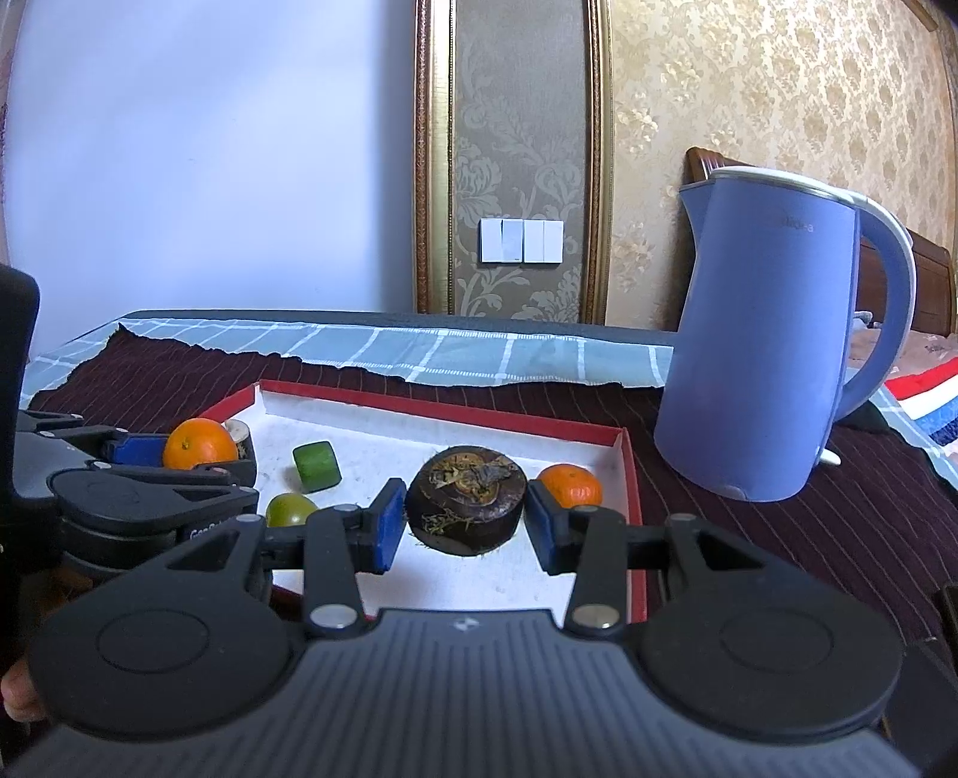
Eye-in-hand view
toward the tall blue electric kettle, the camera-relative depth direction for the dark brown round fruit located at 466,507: farther
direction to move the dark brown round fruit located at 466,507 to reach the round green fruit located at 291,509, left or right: left
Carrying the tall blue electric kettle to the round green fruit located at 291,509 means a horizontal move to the left in the frame.
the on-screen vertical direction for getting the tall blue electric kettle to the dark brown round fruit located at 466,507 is down
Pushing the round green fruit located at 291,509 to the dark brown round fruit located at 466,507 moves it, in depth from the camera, closer
